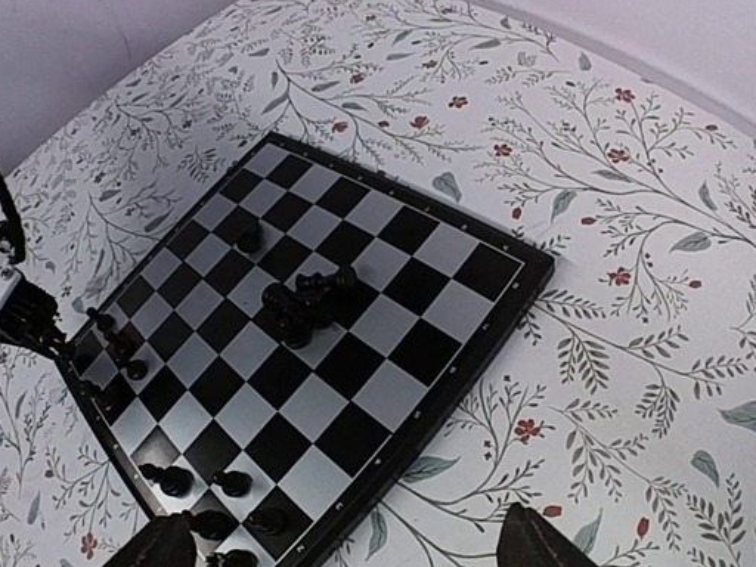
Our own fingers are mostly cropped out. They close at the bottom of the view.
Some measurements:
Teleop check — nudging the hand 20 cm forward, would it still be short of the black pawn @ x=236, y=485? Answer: No.
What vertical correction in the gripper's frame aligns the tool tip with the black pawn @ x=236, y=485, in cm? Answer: 13.2 down
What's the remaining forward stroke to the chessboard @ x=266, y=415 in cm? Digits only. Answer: 16.9
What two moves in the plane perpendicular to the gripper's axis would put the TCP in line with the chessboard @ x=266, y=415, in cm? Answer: 4.2 left / 10.9 down
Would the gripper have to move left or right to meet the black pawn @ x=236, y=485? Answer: left
